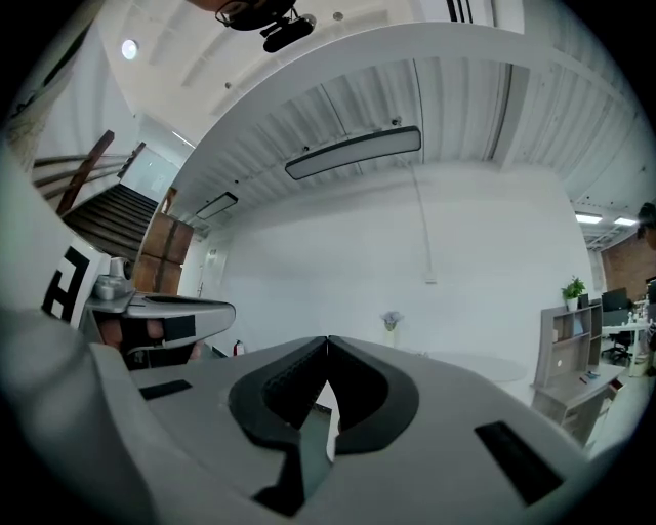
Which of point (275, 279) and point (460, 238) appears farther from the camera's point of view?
point (275, 279)

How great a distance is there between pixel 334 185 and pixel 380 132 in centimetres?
100.3

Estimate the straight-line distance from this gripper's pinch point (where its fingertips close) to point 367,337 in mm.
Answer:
1279

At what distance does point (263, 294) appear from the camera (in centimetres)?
186.7

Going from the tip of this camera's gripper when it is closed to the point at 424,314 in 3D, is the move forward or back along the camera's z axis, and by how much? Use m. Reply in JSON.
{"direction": "forward", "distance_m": 0.939}

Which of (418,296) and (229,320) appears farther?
(418,296)

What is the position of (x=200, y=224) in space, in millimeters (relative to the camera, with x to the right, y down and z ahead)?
(-3019, -882, 3025)

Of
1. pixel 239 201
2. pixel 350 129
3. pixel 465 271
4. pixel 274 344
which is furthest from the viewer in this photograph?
pixel 239 201

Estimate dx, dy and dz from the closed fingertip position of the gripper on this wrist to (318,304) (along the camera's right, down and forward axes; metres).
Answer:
(-0.078, 0.373, 1.382)

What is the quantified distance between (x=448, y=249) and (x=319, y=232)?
4.281 feet

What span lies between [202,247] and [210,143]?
3.26 m

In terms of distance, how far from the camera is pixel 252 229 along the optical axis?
2437mm

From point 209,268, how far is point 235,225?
1115 millimetres

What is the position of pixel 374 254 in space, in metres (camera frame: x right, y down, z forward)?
(0.439, -0.057, 1.379)

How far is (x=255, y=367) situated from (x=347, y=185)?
2.00 meters

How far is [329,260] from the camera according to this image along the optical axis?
157.4 cm

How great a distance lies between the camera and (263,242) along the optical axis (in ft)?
7.13

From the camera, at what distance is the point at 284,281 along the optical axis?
1.77 m

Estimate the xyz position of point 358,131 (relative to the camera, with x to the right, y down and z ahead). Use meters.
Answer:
(0.300, -1.238, 1.207)

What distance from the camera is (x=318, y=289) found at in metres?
1.54

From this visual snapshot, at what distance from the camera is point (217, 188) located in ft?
6.89

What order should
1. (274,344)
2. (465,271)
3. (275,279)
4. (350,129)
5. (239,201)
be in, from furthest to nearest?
(239,201) → (275,279) → (274,344) → (350,129) → (465,271)

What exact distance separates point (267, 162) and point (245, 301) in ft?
6.17

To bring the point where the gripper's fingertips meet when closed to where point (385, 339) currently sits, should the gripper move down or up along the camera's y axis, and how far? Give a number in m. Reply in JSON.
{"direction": "down", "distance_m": 0.583}

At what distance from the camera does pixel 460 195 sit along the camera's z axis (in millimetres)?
1132

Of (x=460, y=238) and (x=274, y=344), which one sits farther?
(x=274, y=344)

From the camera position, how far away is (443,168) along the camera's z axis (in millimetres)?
1276
